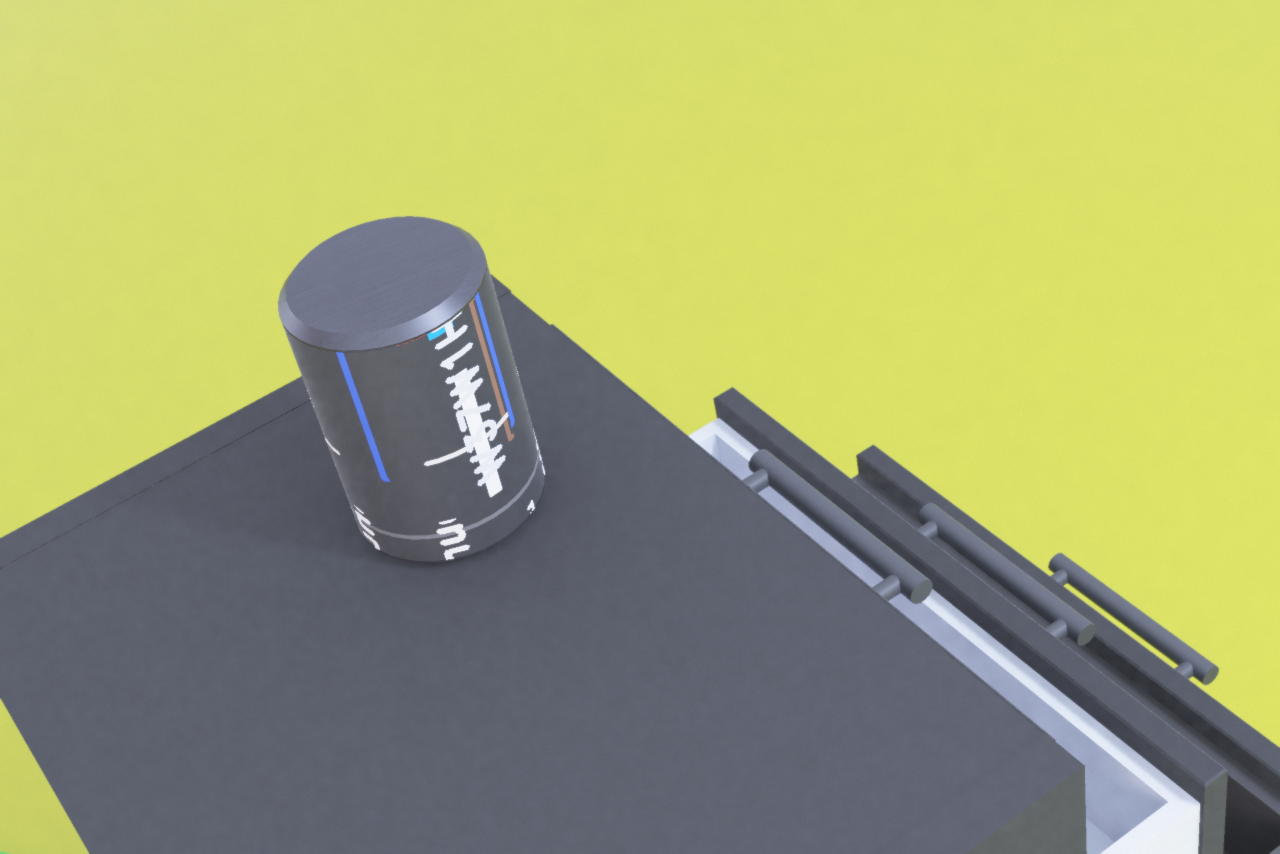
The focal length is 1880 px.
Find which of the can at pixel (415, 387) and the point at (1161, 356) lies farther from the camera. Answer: the point at (1161, 356)
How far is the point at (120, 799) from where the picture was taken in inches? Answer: 25.1 inches
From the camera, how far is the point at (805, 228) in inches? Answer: 63.1 inches
